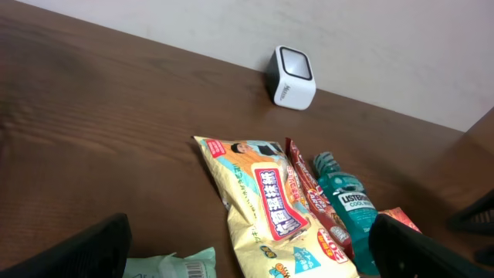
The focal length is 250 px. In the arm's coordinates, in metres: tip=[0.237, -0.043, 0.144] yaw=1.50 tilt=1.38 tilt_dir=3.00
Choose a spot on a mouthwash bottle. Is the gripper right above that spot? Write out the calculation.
Mouthwash bottle: at (342, 186)
Where the gripper would land: below the image
Error right in the image: about 0.181 m
Error up in the image: about 0.177 m
Image right, in the arm's axes = (cos(yaw), sin(yaw)) = (cos(1.50), sin(1.50)) = (0.071, 0.997)
Image up, in the arm's axes = (-sin(yaw), cos(yaw)) = (-0.997, 0.071)
Move = error right * image right + error up * image up = 0.181 * (0.071, 0.997) + 0.177 * (-0.997, 0.071) = (-0.164, 0.193) m
Target = tip + move = (0.237, -0.043) + (-0.164, 0.193) = (0.073, 0.150) m
Length of the move = sqrt((-0.164)^2 + 0.193^2) = 0.253 m
Lined up (within 0.02 m)? 0.253 >= 0.02, so no
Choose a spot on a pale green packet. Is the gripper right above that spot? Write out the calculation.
Pale green packet: at (160, 266)
Where the gripper would land: below the image
Error right in the image: about -0.023 m
Error up in the image: about 0.039 m
Image right, in the arm's axes = (cos(yaw), sin(yaw)) = (cos(1.50), sin(1.50)) = (0.071, 0.997)
Image up, in the arm's axes = (-sin(yaw), cos(yaw)) = (-0.997, 0.071)
Move = error right * image right + error up * image up = -0.023 * (0.071, 0.997) + 0.039 * (-0.997, 0.071) = (-0.041, -0.020) m
Target = tip + move = (0.237, -0.043) + (-0.041, -0.020) = (0.196, -0.063) m
Length of the move = sqrt((-0.041)^2 + (-0.020)^2) = 0.046 m
Lined up (within 0.02 m)? 0.046 >= 0.02, so no
